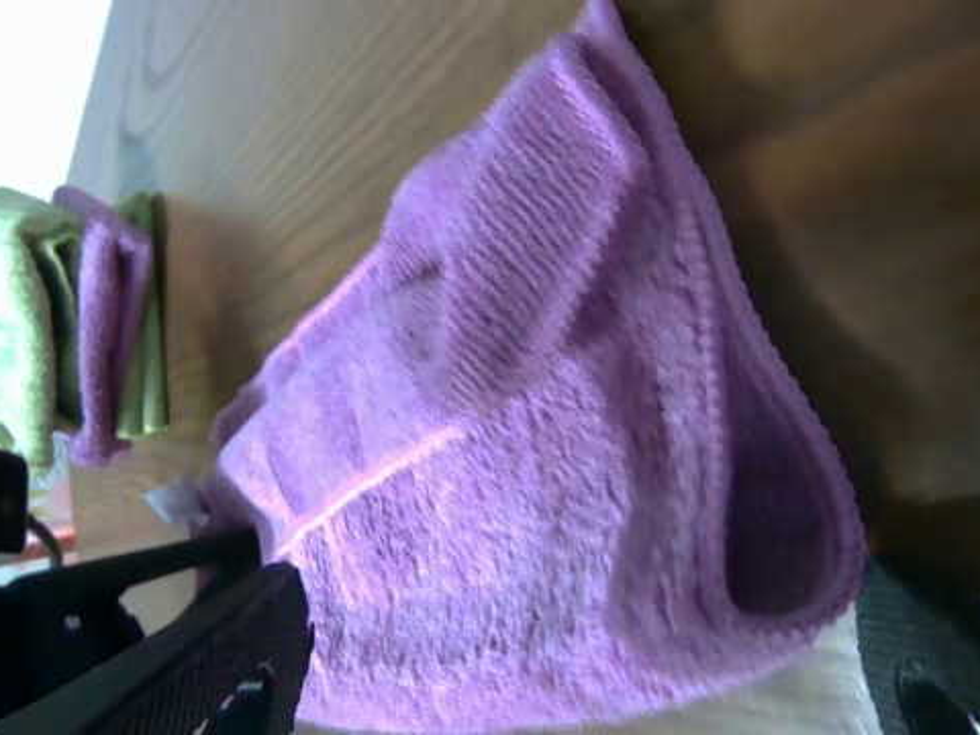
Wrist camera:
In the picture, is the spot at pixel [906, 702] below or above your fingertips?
below
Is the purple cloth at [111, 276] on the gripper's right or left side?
left
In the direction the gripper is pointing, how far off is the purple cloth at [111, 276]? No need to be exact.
about 28 cm
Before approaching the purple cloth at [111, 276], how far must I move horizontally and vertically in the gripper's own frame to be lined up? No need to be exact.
26 cm left; 4 cm down
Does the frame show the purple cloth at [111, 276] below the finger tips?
no
